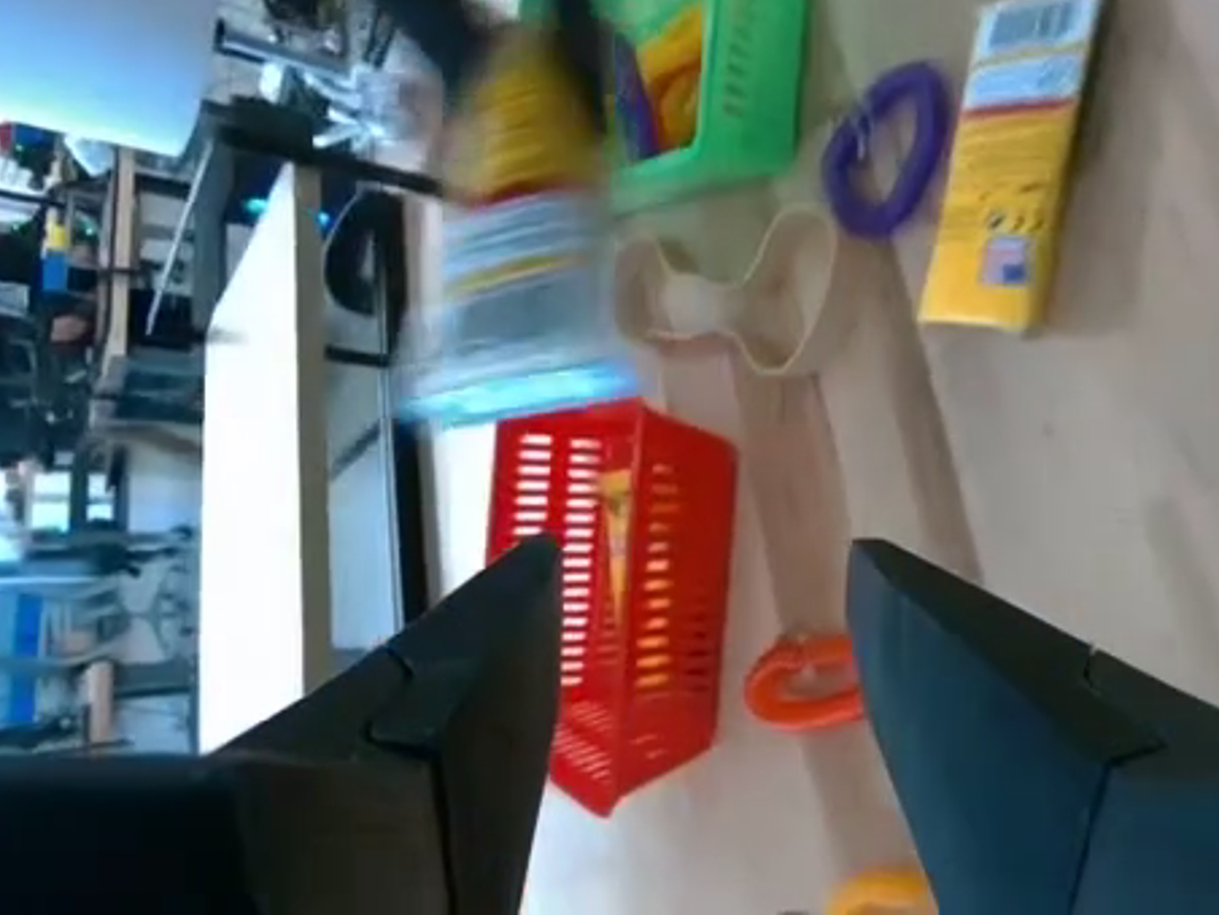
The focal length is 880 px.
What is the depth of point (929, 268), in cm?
28.0
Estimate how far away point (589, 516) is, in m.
0.414
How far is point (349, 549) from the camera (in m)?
0.672
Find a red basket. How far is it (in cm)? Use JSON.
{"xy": [643, 627], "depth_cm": 31.6}
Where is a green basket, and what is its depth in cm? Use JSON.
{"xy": [742, 144], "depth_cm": 31.3}
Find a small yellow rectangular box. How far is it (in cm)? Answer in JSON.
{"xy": [996, 252], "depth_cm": 24.4}
